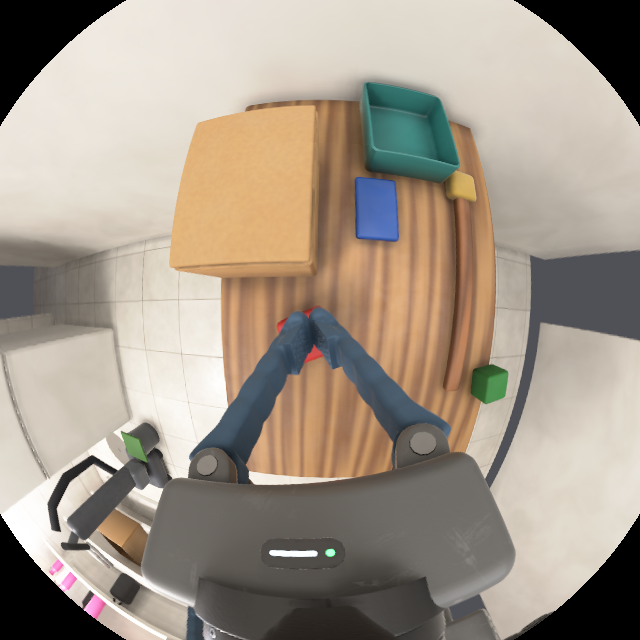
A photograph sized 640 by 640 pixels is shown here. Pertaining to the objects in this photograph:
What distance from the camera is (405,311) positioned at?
0.974ft

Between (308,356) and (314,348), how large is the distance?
1.1 cm

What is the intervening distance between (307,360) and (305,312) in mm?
54

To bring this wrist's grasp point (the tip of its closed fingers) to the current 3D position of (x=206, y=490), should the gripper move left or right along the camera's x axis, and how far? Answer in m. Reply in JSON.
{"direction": "left", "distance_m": 0.026}

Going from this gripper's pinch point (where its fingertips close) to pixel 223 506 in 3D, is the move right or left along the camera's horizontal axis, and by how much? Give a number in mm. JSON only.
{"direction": "left", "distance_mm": 19}

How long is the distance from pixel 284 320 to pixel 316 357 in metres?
0.05

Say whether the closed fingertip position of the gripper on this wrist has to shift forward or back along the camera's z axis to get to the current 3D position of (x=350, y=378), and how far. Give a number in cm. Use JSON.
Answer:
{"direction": "back", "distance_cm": 5.1}

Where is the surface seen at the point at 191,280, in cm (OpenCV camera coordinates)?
(-67.5, -20.8, 104.2)

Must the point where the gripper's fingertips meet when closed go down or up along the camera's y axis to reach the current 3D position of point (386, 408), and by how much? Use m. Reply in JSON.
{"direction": "down", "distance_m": 0.031}

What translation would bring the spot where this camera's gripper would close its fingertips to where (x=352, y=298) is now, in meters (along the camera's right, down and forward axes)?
(0.050, -0.034, 0.119)

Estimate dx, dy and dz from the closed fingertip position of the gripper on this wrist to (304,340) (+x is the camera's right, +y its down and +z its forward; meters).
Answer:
(-0.004, 0.009, -0.017)

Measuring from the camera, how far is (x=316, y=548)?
0.102 ft

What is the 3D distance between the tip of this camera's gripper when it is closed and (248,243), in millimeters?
86

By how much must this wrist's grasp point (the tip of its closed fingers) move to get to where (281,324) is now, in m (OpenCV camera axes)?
(-0.036, -0.001, 0.069)

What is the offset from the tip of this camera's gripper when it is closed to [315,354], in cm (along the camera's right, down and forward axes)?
(0.2, 3.3, 7.2)

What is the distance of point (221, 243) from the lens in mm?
173

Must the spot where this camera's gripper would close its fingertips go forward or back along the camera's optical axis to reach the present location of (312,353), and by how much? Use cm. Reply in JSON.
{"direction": "forward", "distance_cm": 7.2}

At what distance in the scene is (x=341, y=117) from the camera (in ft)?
0.87

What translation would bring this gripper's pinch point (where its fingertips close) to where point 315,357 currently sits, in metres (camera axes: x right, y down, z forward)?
(0.002, 0.036, 0.073)

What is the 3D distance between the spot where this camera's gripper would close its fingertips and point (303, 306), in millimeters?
125
